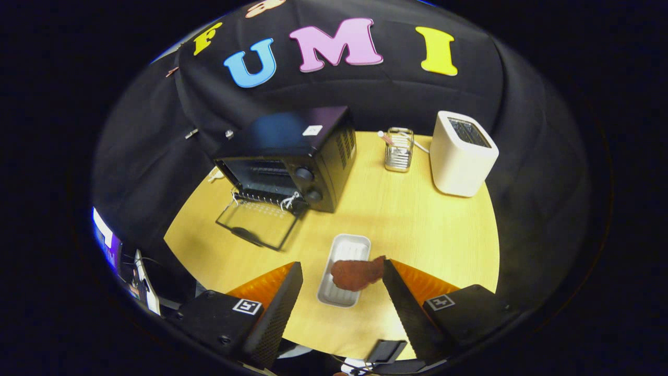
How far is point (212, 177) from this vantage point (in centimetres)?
61.1

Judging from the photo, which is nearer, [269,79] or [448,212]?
[448,212]

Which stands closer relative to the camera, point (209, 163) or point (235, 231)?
point (235, 231)

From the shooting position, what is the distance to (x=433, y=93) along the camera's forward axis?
488mm

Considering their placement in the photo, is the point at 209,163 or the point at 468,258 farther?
the point at 209,163

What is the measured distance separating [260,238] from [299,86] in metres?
0.705

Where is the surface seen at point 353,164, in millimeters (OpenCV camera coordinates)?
(39, -99, 472)

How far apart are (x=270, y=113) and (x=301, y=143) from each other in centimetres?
65.0

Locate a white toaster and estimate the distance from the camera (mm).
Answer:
(462, 154), 264 mm

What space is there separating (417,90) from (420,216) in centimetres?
57.1

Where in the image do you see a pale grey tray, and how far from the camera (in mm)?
(346, 247), 311 mm

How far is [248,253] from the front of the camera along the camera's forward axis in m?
0.359

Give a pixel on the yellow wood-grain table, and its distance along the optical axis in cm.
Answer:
(417,230), 33.0 cm

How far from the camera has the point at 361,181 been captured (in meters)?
0.452

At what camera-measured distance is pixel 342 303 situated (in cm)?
24.8

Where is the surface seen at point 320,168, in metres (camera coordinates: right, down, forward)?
(-0.033, -0.053, 0.291)

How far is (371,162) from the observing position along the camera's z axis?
50.3 cm

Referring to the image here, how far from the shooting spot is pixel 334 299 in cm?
25.5

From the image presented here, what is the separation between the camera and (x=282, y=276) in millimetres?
112

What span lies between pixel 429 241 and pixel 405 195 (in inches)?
5.62
